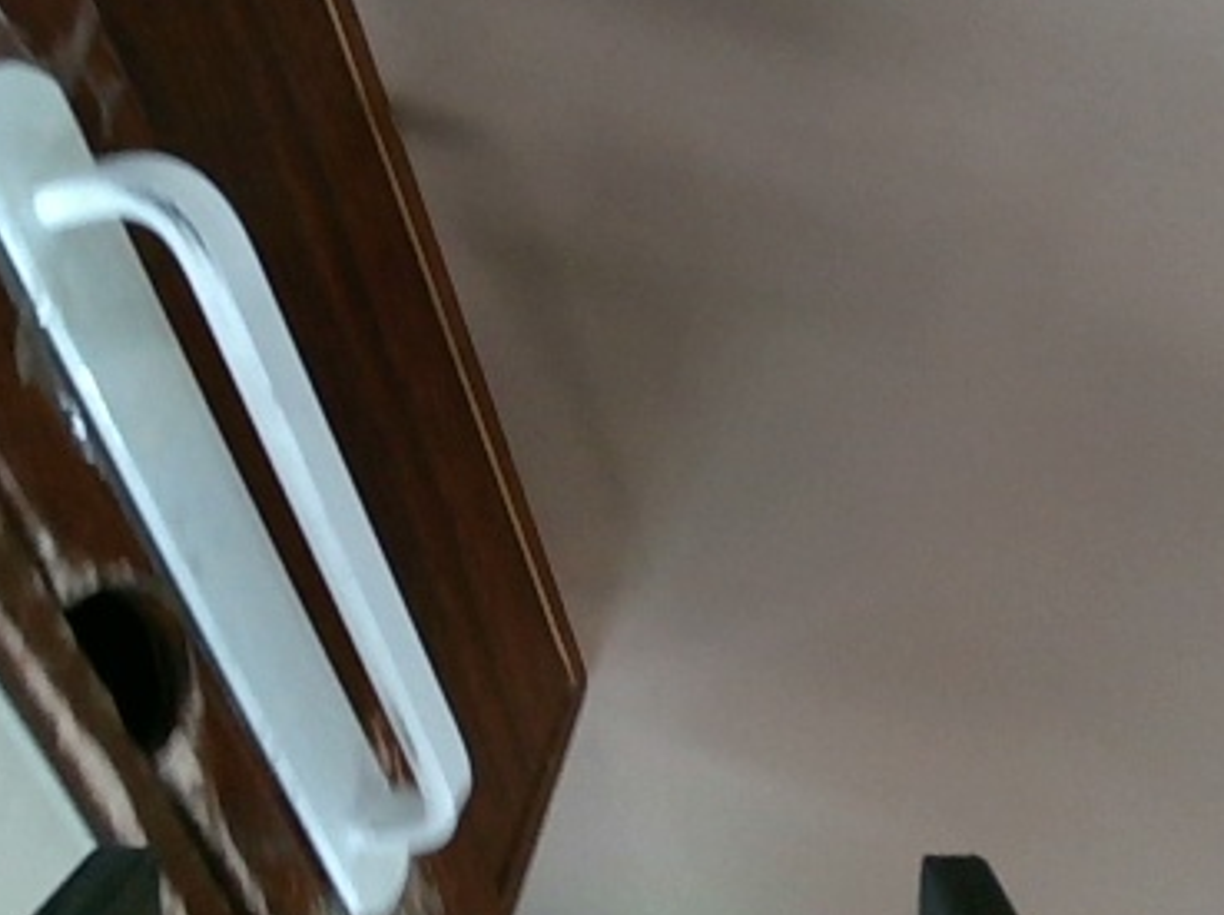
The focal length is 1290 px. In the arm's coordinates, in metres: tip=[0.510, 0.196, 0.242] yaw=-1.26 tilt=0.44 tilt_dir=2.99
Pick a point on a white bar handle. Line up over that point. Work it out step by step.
White bar handle: at (54, 197)
Going straight down, the gripper lands at: (757, 115)
Error right in the picture ~ -0.105 m
Error up in the picture ~ 0.043 m (as if seen from straight overhead; perspective puts the point's pixel below the landing spot)
Picture right, in the arm's axes = (cos(yaw), sin(yaw)) = (cos(-1.26), sin(-1.26)) = (0.306, -0.952)
Picture up, in the arm's axes = (-sin(yaw), cos(yaw)) = (0.952, 0.306)
Move = error right * picture right + error up * picture up = -0.105 * (0.306, -0.952) + 0.043 * (0.952, 0.306) = (0.009, 0.113) m
Goal = tip + move = (0.510, 0.196) + (0.009, 0.113) = (0.519, 0.309) m
Distance to move = sqrt(0.009**2 + 0.113**2) = 0.113 m
Lined up to begin with (within 0.02 m)? 0.113 >= 0.02, so no
